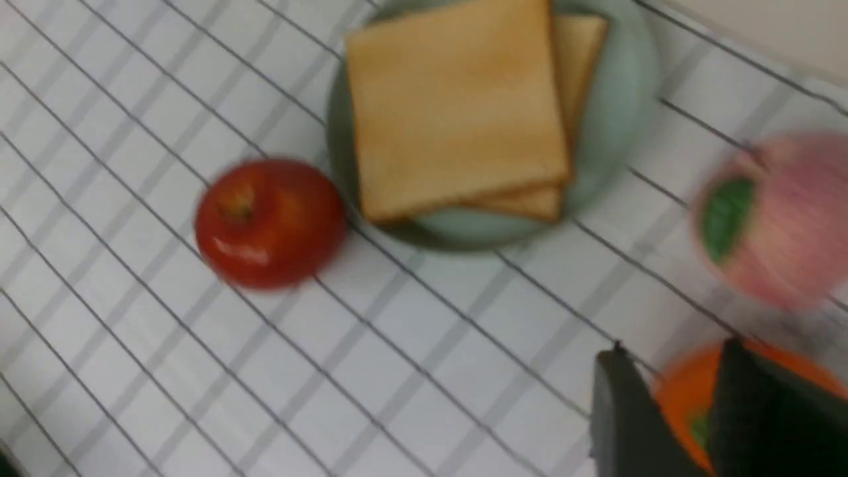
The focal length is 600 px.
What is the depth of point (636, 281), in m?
0.315
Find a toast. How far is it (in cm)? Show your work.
Position in the image: (452, 70)
Opposite edges: (354, 120), (557, 95)
Size in pixels = sqrt((557 - 354)^2 + (120 - 95)^2) = 205 px
True size: about 11.5 cm
Depth = focal length * true size / size in pixels = 600 * 11.5 / 205 = 33.7 cm
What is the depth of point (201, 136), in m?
0.429
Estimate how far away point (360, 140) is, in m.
0.342
